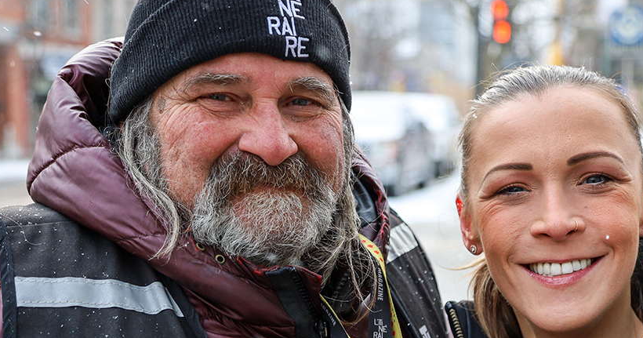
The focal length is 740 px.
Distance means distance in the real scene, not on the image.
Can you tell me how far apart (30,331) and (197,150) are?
65cm

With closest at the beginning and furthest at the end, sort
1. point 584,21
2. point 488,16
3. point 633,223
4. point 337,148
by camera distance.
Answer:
point 633,223
point 337,148
point 488,16
point 584,21

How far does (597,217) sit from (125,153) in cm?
125

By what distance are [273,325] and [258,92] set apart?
0.62 metres

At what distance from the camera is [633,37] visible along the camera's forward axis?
482 inches

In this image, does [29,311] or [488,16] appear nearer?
[29,311]

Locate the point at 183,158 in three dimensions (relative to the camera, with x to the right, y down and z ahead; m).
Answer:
(-0.37, -0.03, 1.98)

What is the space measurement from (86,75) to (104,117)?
0.17 m

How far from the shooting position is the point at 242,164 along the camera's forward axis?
1.94 m

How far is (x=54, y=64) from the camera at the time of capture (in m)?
25.1

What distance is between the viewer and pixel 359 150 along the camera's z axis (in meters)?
2.65

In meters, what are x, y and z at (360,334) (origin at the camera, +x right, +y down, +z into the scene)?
(0.11, 0.45, 1.98)

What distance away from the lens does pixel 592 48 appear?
33207 millimetres

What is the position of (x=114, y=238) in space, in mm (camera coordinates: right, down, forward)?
(-482, 161, 1736)

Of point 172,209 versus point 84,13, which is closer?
point 172,209

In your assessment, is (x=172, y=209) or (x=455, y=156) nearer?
(x=172, y=209)

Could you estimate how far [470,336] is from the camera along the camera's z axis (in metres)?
2.21

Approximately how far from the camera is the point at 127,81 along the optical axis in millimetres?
2074

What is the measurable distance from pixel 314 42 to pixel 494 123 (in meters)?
0.55

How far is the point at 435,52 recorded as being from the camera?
73114mm

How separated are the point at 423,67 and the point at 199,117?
6226 cm

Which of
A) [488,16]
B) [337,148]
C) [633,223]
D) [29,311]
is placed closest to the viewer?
[29,311]

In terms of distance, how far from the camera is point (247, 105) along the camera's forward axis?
2.00m
